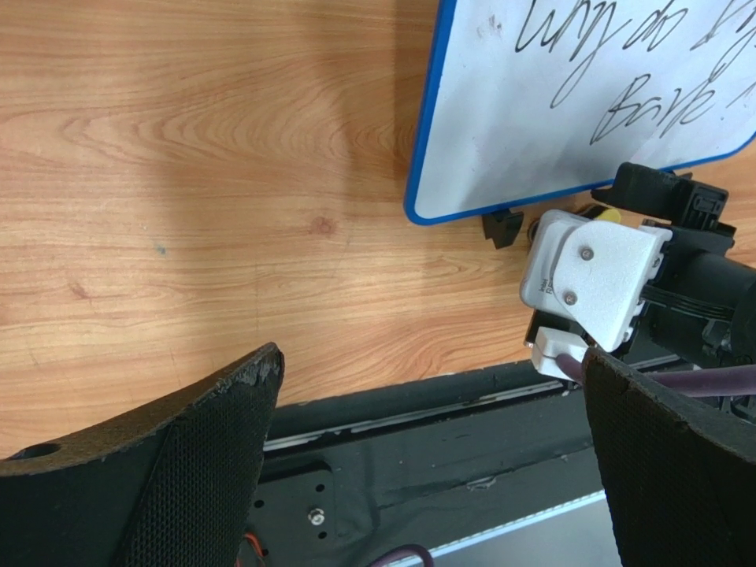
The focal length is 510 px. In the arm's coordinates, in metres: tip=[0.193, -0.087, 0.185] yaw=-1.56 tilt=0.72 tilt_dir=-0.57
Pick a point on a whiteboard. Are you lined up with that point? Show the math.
Whiteboard: at (585, 85)
Going straight down, the gripper lands at: (304, 240)
Error right in the picture ≈ 0.138 m
Error up in the picture ≈ 0.088 m
Picture right, in the arm's axes = (cos(yaw), sin(yaw)) = (cos(-1.56), sin(-1.56)) = (0.011, -1.000)
Picture up, in the arm's axes = (-sin(yaw), cos(yaw)) = (1.000, 0.011)
Move = error right × picture right + error up × picture up = 0.138 × (0.011, -1.000) + 0.088 × (1.000, 0.011) = (0.090, -0.137) m
New position = tip + move = (0.193, -0.087) + (0.090, -0.137) = (0.283, -0.224) m
Distance to move = √(0.090² + (-0.137)²) = 0.164 m
Lined up (within 0.02 m)? 0.164 ≥ 0.02, so no
